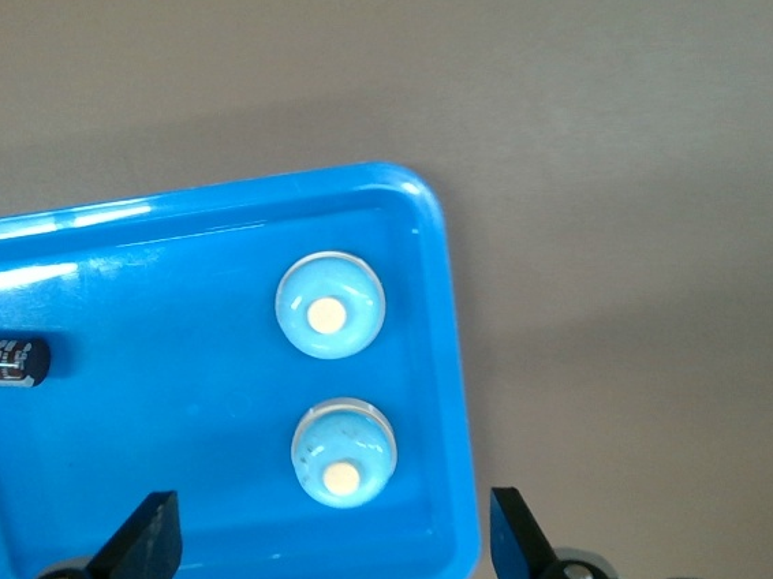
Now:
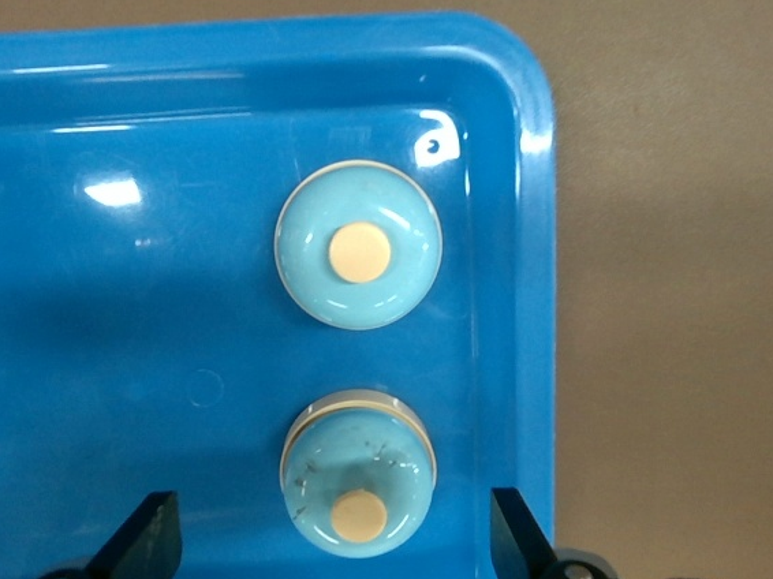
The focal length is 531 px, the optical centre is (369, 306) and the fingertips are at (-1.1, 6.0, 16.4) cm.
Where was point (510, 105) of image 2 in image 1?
[413, 214]
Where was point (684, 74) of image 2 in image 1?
[538, 173]
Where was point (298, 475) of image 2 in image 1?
[302, 455]
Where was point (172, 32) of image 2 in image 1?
[204, 188]
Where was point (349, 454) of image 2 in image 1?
[333, 439]
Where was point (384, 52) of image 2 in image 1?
[333, 190]
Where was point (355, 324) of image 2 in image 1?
[332, 356]
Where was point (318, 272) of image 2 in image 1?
[303, 328]
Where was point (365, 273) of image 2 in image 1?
[331, 327]
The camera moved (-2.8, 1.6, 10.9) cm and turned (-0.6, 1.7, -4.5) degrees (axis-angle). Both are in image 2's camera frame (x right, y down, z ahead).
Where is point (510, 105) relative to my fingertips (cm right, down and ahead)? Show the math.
Match in image 1: (413, 214)
Lens distortion: small
With the camera's turn undone = (413, 214) rotated by (0.6, -1.7, 4.5) degrees = (405, 212)
Shift in y = 212 - 105 = 107 px
Pixels from centre = 212 - 306 = -94 px
Depth = (focal length * move down - pixels from centre * move ahead) / shift = (531 * 1.6 - (-94) * 10.9) / 107 = (849.6 - (-1024.6)) / 107 = 1874.2 / 107 = 17.5 cm
Right of the camera = (x - centre x) * depth / focal length = (510 - 369) * 17.5 / 531 = 4.6 cm
Down from the camera = (y - centre y) * depth / focal length = (105 - 306) * 17.5 / 531 = -6.6 cm
Offset = (right, down, depth) - fingertips = (4.6, -6.6, 17.5) - (-1.1, 6.0, 16.4) = (5.7, -12.6, 1.1) cm
Is that point where the fingertips would close? no
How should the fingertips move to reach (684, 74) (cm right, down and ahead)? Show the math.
Match in image 1: (538, 173)
Lens distortion: small
With the camera's turn undone = (538, 173) rotated by (0.6, -1.7, 4.5) degrees = (531, 181)
Shift in x = 531 - 684 = -153 px
Pixels from centre = 531 - 369 = 162 px
Depth = (focal length * move right - pixels from centre * move ahead) / shift = (531 * (-2.8) - 162 * 10.9) / (-153) = (-1486.8 - 1765.8) / (-153) = -3252.6 / (-153) = 21.3 cm
Right of the camera ≈ 12.9 cm
Down from the camera ≈ -9.5 cm
Offset = (right, down, depth) - fingertips = (12.9, -9.5, 21.3) - (-1.1, 6.0, 16.4) = (14.0, -15.5, 4.9) cm
Is that point where the fingertips would close? no
